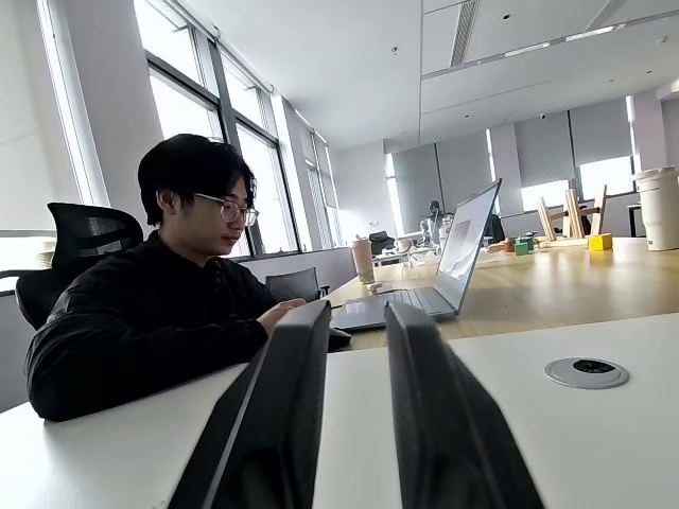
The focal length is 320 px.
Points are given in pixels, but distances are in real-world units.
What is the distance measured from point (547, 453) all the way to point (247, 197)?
695mm

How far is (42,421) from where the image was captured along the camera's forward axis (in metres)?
0.380

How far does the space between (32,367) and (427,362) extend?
0.525m

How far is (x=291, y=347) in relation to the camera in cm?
6.9

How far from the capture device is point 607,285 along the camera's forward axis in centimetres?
50.9

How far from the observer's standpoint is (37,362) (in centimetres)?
38.7

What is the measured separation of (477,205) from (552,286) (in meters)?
0.195

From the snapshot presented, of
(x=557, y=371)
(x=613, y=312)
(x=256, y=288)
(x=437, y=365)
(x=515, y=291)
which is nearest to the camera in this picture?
(x=437, y=365)

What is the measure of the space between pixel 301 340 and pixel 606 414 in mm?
245

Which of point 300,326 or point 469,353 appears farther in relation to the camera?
point 469,353

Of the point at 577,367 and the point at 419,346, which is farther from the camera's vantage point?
the point at 577,367

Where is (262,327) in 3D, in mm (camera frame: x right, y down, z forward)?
(-135, 81, 513)

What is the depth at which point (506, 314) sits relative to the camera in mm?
464

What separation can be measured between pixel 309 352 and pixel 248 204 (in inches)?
28.29

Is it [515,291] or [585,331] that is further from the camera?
[515,291]

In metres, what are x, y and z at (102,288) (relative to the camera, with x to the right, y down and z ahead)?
(-0.400, 0.020, 0.527)

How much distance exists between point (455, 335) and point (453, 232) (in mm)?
391

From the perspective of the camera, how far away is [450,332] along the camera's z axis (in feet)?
1.436

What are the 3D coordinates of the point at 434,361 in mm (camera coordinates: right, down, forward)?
(18, 17, 65)

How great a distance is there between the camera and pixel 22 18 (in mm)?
1478

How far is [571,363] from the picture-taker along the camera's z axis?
0.924 feet

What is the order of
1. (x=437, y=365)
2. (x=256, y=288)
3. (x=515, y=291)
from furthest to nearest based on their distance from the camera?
(x=256, y=288)
(x=515, y=291)
(x=437, y=365)

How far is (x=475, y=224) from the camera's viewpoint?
0.581 metres
